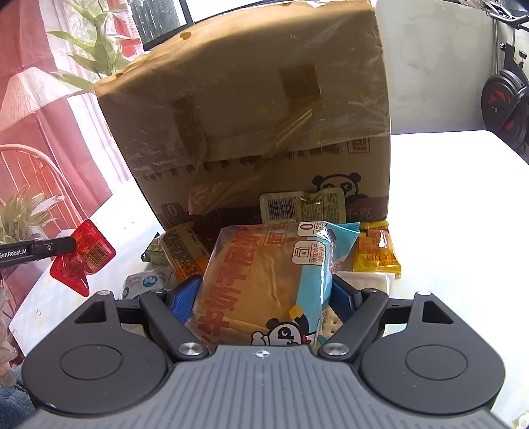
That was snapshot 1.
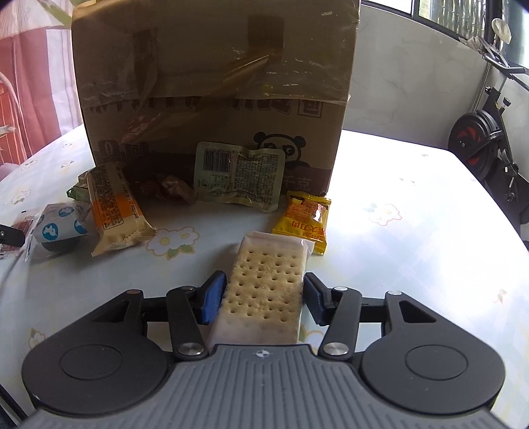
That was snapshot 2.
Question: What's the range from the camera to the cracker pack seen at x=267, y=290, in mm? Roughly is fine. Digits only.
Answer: 123

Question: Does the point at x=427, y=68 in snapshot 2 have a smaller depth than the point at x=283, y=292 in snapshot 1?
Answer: No

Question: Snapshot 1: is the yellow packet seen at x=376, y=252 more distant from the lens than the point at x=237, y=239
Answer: Yes

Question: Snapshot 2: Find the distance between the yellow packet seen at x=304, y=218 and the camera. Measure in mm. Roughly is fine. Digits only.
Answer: 205

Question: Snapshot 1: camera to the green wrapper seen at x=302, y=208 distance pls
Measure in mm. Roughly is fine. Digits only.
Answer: 243

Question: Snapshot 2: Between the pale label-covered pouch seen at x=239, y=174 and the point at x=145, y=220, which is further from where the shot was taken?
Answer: pale label-covered pouch seen at x=239, y=174

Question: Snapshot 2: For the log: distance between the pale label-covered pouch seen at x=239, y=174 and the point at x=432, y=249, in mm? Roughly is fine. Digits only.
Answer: 200

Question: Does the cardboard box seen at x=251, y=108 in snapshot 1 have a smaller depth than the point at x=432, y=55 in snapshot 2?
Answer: Yes

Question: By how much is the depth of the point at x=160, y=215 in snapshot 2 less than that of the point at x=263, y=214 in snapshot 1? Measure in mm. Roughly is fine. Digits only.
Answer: 39

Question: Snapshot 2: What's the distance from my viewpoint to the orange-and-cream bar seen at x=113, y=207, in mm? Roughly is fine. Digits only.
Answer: 178

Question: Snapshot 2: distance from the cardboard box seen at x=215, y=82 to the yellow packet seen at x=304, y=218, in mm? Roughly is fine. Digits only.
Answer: 138

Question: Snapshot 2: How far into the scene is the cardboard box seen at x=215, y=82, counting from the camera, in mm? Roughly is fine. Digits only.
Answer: 182

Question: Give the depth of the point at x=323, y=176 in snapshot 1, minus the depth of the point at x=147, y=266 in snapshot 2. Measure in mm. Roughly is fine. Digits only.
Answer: 52

